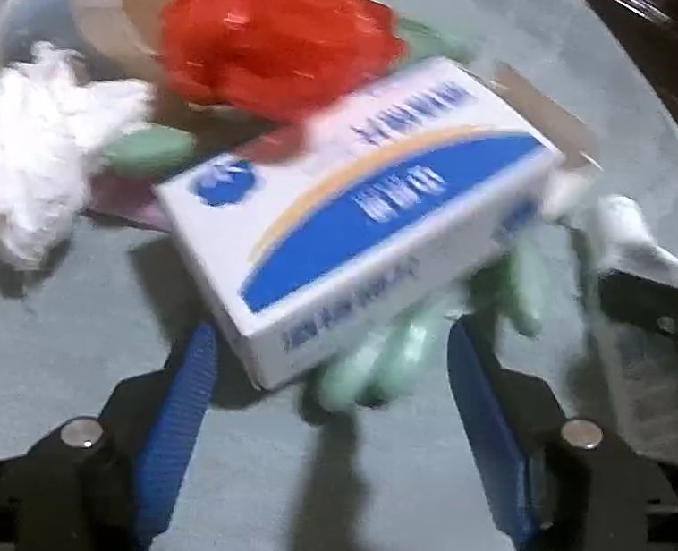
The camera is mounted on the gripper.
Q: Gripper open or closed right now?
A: It's open, with a wide gap between the two fingers.
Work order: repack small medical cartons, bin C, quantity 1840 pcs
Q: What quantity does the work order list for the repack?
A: 1840 pcs
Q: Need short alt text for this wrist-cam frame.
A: Gripper approaching a box on a cluttered table
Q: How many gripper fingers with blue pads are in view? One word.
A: Two
Q: Measure the white-and-blue carton seen at (365,199) to the red plastic bag seen at (274,39), straight line.
A: Approximately 4.9cm.
Q: please estimate depth for the red plastic bag seen at (274,39)
A: Close to 13.5cm.
